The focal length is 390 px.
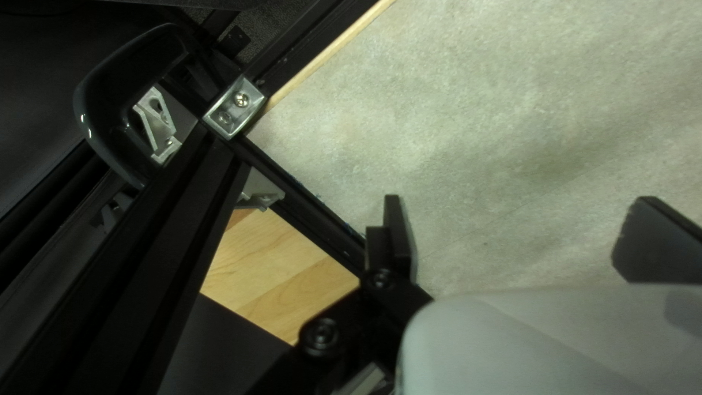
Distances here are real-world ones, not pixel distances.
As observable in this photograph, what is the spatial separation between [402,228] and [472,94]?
0.140 m

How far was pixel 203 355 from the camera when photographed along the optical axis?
0.540 meters

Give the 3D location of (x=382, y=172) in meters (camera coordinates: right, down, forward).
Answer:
(0.021, -0.018, 0.266)

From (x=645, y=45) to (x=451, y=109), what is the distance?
10.6cm

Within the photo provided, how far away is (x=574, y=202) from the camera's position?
0.925ft

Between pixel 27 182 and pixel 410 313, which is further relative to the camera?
pixel 27 182

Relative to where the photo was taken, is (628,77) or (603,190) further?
(603,190)

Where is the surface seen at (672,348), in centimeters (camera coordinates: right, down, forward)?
(5.6, 2.6, 6.8)

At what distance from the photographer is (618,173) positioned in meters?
0.266

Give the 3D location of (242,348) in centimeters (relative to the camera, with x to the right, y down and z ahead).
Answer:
(-16.3, 22.7, 58.9)

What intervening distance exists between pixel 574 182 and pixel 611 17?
109 millimetres

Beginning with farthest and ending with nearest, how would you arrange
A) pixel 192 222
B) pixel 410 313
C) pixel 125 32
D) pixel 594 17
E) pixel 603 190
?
pixel 125 32, pixel 603 190, pixel 594 17, pixel 192 222, pixel 410 313

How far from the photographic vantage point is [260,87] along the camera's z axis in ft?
0.759

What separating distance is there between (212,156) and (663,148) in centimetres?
28.1

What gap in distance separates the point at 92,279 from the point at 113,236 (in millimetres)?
21

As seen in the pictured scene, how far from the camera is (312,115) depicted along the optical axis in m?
0.240

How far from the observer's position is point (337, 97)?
0.233m

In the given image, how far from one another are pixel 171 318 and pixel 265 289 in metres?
0.201

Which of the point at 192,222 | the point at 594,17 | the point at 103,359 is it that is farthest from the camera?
the point at 594,17

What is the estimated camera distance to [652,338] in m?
0.070

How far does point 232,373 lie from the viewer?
55.7 centimetres

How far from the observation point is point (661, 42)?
0.212 meters

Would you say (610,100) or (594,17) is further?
(610,100)
